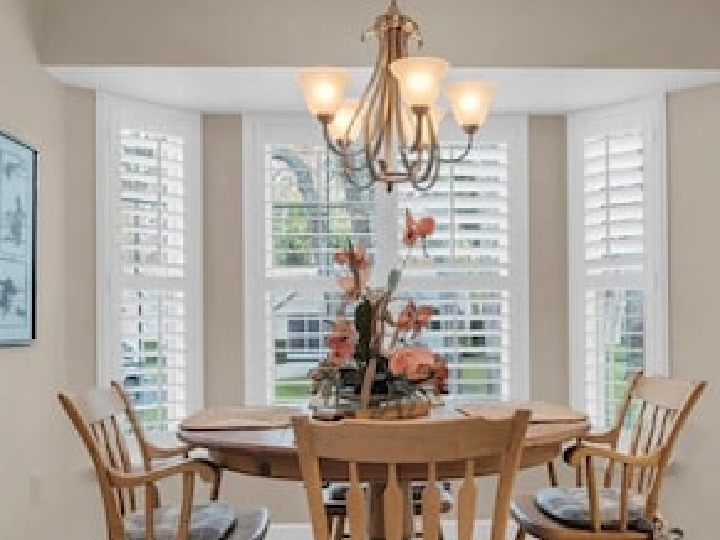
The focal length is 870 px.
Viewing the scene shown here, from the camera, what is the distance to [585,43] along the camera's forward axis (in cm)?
375

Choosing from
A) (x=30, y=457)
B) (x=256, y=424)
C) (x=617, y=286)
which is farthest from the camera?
(x=617, y=286)

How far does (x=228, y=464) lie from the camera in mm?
2491

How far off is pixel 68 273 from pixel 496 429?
8.77 feet

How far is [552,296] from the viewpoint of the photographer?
4.45 m

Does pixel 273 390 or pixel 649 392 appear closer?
pixel 649 392

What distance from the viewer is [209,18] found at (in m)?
3.76

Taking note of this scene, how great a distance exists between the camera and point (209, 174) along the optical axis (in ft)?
14.7

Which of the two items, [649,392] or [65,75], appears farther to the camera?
[65,75]

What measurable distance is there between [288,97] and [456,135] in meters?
0.88

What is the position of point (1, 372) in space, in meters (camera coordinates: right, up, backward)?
(-1.32, -0.38, -3.29)

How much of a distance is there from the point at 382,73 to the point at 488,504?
2.33m

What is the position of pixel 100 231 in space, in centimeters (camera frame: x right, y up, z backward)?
(-118, 17, -407)

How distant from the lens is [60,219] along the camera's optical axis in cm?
395

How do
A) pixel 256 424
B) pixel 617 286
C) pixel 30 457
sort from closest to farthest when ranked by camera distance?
pixel 256 424
pixel 30 457
pixel 617 286

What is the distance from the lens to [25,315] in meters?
3.47

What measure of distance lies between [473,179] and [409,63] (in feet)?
6.20

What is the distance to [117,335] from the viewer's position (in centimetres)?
410

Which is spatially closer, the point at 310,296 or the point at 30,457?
the point at 30,457

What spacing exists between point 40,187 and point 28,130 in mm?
247

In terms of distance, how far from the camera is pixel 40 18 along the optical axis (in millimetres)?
3744

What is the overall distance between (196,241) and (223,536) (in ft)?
6.78

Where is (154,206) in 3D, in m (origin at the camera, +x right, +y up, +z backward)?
(-0.98, 0.30, -4.27)
